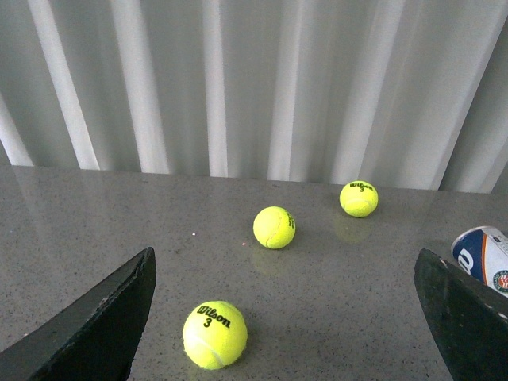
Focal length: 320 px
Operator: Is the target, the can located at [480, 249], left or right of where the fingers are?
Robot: Compared with the jaws, the can located at [480, 249] is off to the right.
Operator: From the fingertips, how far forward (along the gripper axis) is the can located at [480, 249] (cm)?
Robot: The approach-axis offset between the TCP and the can located at [480, 249] is 25.5 cm.
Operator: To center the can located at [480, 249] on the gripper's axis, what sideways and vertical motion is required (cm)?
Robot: The in-plane displacement from the gripper axis to the can located at [480, 249] amounts to 30.0 cm right and 20.8 cm down.
